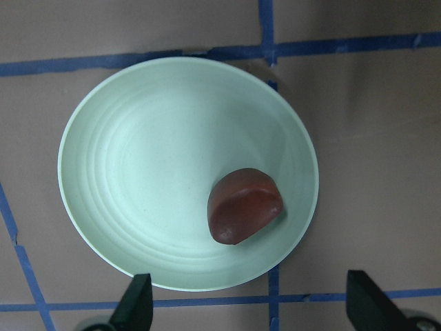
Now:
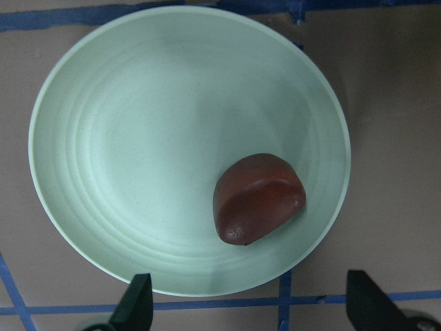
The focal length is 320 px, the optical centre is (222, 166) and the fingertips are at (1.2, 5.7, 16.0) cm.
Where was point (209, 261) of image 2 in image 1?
[205, 260]
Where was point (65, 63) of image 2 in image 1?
[90, 98]
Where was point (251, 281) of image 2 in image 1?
[241, 277]
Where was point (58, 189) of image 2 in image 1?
[80, 198]
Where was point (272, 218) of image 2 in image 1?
[255, 220]
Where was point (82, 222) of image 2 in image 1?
[98, 226]
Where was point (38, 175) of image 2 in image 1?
[64, 186]
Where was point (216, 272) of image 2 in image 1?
[212, 270]
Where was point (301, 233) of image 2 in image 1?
[283, 235]
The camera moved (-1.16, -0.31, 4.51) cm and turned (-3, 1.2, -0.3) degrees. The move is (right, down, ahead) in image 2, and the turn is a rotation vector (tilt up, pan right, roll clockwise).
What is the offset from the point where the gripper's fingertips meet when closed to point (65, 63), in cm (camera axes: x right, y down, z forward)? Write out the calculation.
Same point in image 1: (90, 98)
Lens distortion: small
Corrected for the turn = (90, 98) rotated by (3, -1.2, 0.3) degrees = (81, 79)
Parallax in x = 81 − 65 = 16 px
Pixels from centre = 81 − 222 = -141 px
Depth = (focal length × move right − pixels from centre × move ahead) / parallax = (320 × (-1.16) − (-141) × 4.51) / 16 = (-371.2 − (-635.91)) / 16 = 264.71 / 16 = 16.5 cm
Right of the camera = (x − centre x) × depth / focal length = (65 − 222) × 16.5 / 320 = -8.1 cm
Down from the camera = (y − centre y) × depth / focal length = (63 − 166) × 16.5 / 320 = -5.3 cm
Offset = (right, down, depth) − fingertips = (-8.1, -5.3, 16.5) − (1.2, 5.7, 16.0) = (-9.3, -11.0, 0.5) cm
Between the fingers? no
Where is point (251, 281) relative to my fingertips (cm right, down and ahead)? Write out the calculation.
Same point in image 1: (241, 277)
Lens distortion: small
Corrected for the turn = (241, 277) rotated by (3, -1.2, 0.3) degrees = (233, 259)
Parallax in y = 259 − 281 = -22 px
Pixels from centre = 259 − 166 = 93 px
Depth = (focal length × move down − pixels from centre × move ahead) / parallax = (320 × (-0.31) − 93 × 4.51) / (-22) = (-99.2 − 419.43) / (-22) = -518.63 / (-22) = 23.6 cm
Right of the camera = (x − centre x) × depth / focal length = (251 − 222) × 23.6 / 320 = 2.1 cm
Down from the camera = (y − centre y) × depth / focal length = (281 − 166) × 23.6 / 320 = 8.5 cm
Offset = (right, down, depth) − fingertips = (2.1, 8.5, 23.6) − (1.2, 5.7, 16.0) = (0.9, 2.8, 7.6) cm
Between the fingers? no
